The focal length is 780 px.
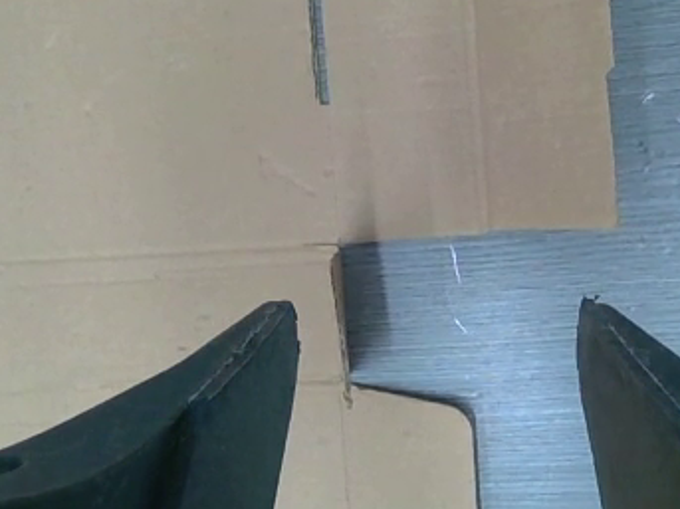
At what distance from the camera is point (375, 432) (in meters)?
0.345

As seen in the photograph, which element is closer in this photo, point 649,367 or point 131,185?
point 649,367

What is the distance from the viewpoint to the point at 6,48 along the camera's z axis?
1.215 ft

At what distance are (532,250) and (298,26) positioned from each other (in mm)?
137

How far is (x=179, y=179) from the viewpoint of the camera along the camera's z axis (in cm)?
35.5

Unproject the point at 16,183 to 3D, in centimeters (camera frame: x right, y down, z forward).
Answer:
(-14.7, -3.3, 37.7)

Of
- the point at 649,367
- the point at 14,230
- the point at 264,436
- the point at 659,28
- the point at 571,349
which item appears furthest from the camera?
the point at 14,230

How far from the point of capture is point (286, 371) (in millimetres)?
145

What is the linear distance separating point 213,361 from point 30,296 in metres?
0.295

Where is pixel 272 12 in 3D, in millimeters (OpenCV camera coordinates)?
(-28, -103, 335)

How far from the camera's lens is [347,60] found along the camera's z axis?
1.078 feet

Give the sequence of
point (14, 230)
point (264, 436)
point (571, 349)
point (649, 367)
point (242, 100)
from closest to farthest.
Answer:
1. point (649, 367)
2. point (264, 436)
3. point (571, 349)
4. point (242, 100)
5. point (14, 230)

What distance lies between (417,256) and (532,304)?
5.2cm

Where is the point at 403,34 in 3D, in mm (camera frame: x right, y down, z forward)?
(27, -92, 321)

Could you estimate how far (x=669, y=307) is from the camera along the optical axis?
306 mm

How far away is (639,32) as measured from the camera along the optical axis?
0.970ft

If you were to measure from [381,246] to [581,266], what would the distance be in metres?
0.085

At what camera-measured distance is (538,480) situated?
1.079 ft

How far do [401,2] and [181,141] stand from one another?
0.375ft

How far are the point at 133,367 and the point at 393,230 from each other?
0.451 feet

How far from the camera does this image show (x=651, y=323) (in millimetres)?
308

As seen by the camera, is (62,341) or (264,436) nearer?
(264,436)
